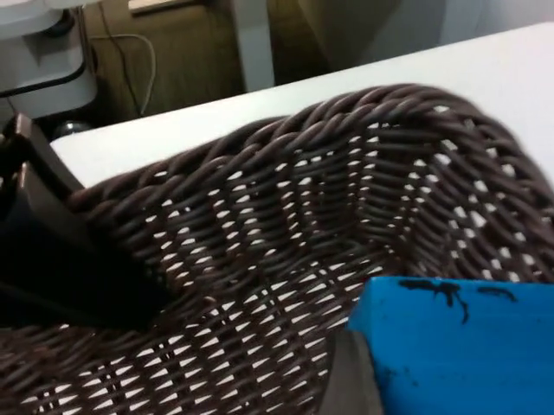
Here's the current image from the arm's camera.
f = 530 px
The depth of the block @ (x=460, y=346) is 0.102 metres.
Going straight from the spot at (x=375, y=284) to the block @ (x=460, y=346) covers 0.020 metres.
From where the picture was taken, the spot at (x=379, y=66) is about 0.644 metres away.
From the spot at (x=353, y=341) to the spot at (x=31, y=216) it is 0.103 metres.
